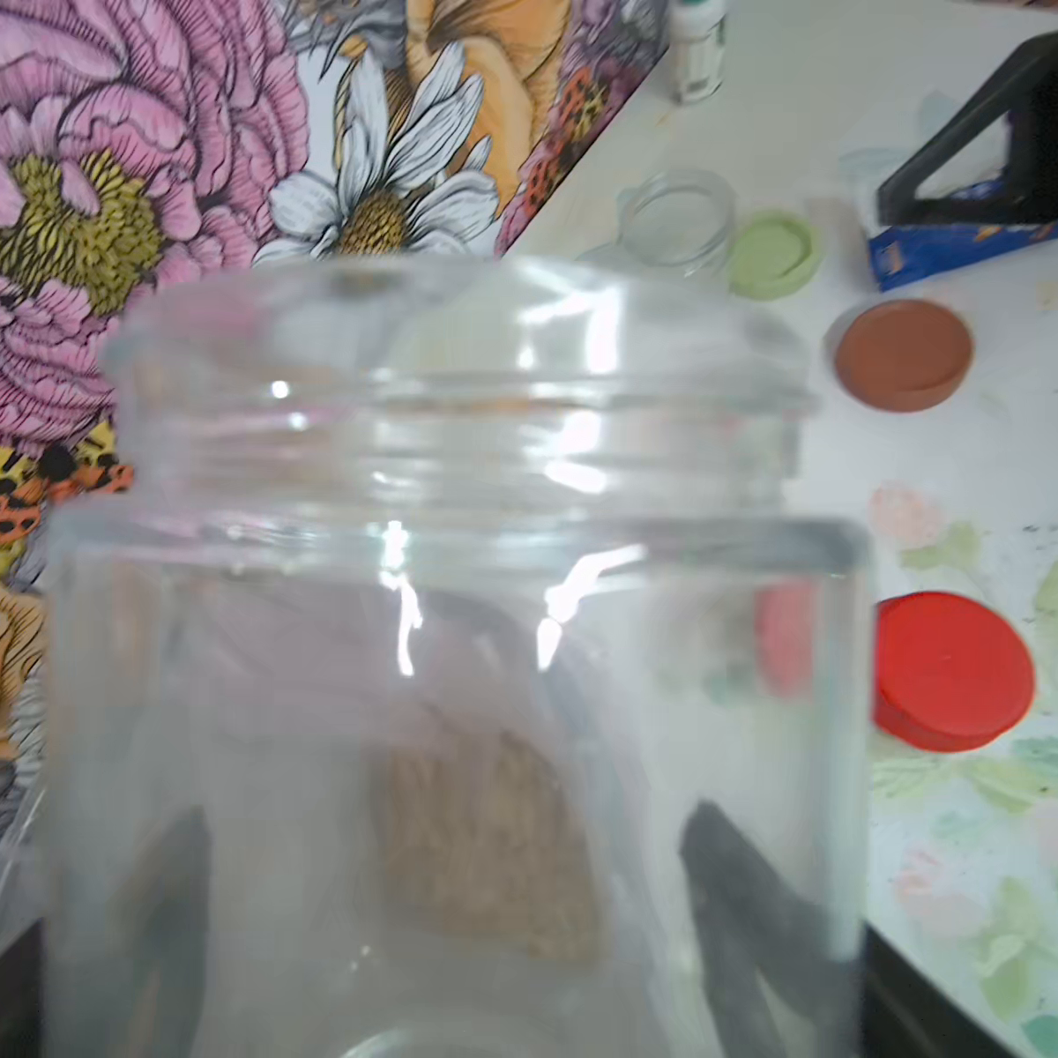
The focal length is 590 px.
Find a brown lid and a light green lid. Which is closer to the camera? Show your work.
Brown lid: at (904, 354), depth ≈ 44.3 cm
Light green lid: at (774, 251), depth ≈ 52.2 cm
Depths: 44.3 < 52.2
Closer: brown lid
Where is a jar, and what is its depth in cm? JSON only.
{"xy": [362, 879], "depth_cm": 7.6}
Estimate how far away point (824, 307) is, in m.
0.494
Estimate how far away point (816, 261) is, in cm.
50.3
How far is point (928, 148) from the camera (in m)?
0.240
